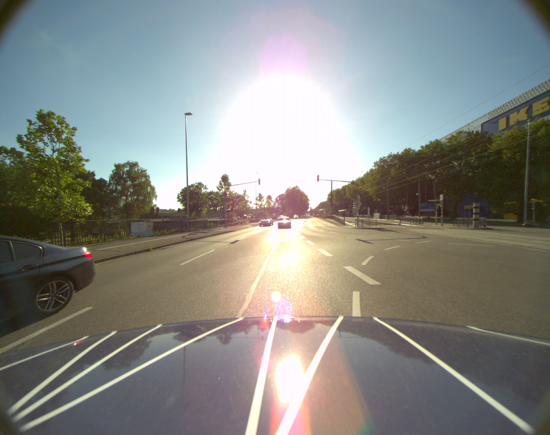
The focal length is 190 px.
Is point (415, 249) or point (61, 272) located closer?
point (61, 272)

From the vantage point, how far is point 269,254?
28.1ft

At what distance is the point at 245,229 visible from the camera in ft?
80.8

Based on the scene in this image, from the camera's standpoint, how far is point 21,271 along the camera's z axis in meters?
2.94

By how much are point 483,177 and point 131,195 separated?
236ft

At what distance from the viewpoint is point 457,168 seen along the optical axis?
140 ft

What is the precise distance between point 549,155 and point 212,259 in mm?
47648

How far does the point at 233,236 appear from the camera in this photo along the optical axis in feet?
54.9

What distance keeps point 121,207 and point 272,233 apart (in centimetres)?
4095

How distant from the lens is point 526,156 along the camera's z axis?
29.9m

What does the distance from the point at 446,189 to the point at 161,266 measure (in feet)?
185

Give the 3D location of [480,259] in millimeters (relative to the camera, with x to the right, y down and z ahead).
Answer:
(7278, 1401, 6888)

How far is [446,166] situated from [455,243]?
154 feet

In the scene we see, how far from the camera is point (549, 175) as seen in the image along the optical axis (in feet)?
90.3

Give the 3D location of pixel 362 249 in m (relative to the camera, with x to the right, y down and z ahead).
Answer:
(4.13, 1.44, 9.27)

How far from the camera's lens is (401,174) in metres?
55.9

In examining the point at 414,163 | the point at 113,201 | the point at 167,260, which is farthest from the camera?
the point at 414,163

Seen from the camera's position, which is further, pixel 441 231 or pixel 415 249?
pixel 441 231

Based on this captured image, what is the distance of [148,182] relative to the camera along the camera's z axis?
43138 mm

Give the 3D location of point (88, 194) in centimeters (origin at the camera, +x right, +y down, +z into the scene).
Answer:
(-3164, -430, 3263)

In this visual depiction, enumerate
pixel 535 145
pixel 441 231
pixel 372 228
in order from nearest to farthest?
pixel 441 231
pixel 372 228
pixel 535 145

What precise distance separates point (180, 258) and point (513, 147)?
5016 centimetres

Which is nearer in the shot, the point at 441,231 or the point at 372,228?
the point at 441,231
